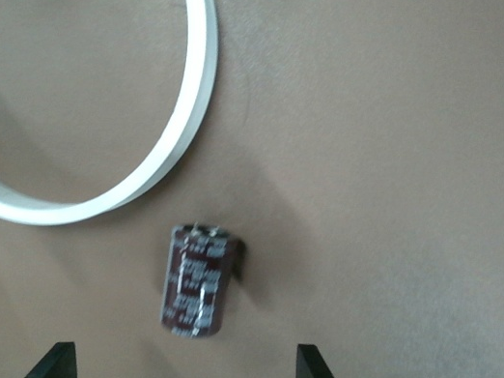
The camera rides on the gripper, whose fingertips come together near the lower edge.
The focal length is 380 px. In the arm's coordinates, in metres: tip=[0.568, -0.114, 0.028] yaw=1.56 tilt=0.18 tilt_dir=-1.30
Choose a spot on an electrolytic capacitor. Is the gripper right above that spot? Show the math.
Electrolytic capacitor: at (203, 251)
Going straight down, the gripper lands at: (200, 332)
Error right in the image ≈ 0.008 m
Error up in the image ≈ 0.050 m
Image right, in the arm's axes = (cos(yaw), sin(yaw)) = (cos(1.56), sin(1.56)) = (0.011, 1.000)
Image up, in the arm's axes = (-sin(yaw), cos(yaw)) = (-1.000, 0.011)
Move = error right × image right + error up × image up = 0.008 × (0.011, 1.000) + 0.050 × (-1.000, 0.011) = (-0.050, 0.009) m
Target = tip + move = (0.568, -0.114) + (-0.050, 0.009) = (0.518, -0.105) m
Length of the move = √((-0.050)² + 0.009²) = 0.051 m
Lined up (within 0.02 m)? 0.051 ≥ 0.02, so no
